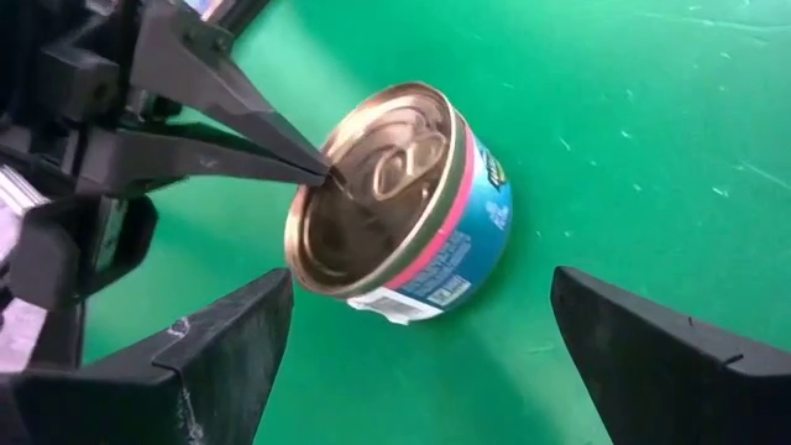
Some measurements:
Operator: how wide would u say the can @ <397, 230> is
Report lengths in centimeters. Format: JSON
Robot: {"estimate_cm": 7.5}
